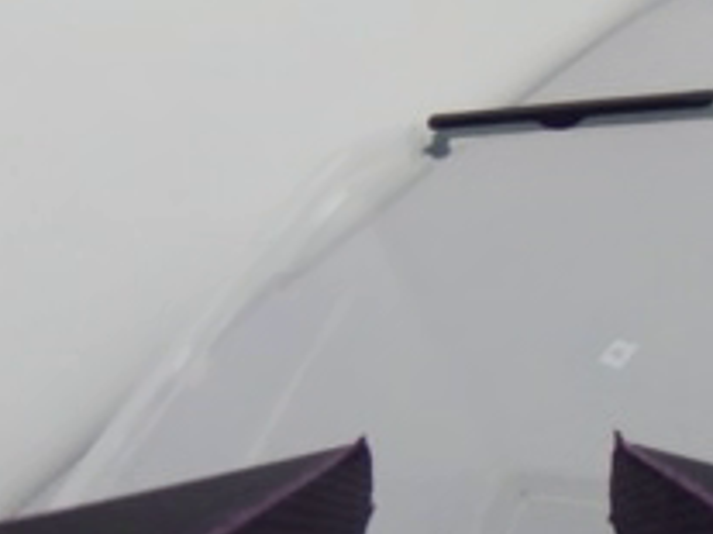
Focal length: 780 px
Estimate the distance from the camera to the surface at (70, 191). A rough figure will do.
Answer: 0.49 metres
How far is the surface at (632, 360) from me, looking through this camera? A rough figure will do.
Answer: 0.39 metres
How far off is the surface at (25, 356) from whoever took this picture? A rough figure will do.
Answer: 0.49 metres
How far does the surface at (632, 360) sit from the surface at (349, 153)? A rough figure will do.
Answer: 0.29 metres
